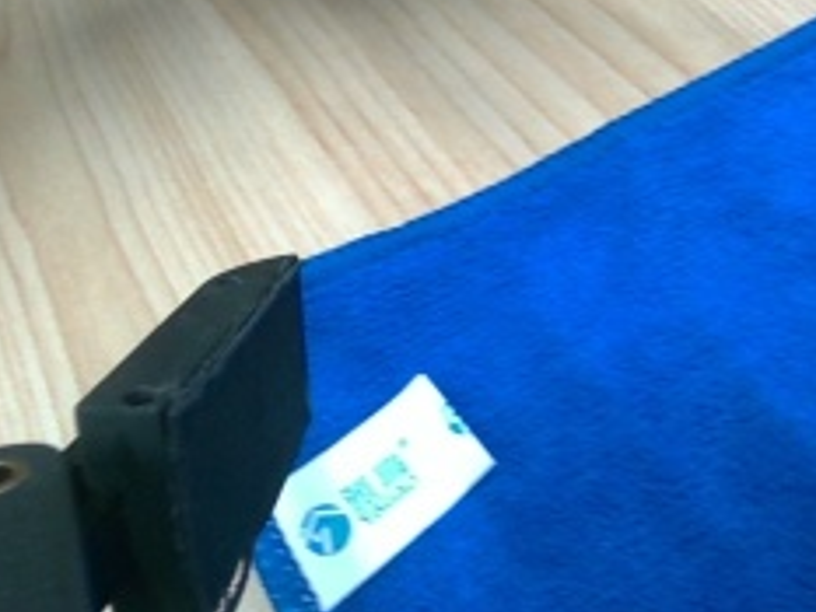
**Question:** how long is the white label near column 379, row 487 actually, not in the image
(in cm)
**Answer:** Around 3.4 cm, longest side.

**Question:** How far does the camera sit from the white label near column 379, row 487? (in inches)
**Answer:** Maybe 5.1 in.

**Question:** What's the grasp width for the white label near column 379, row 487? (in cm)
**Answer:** Maybe 2.1 cm.

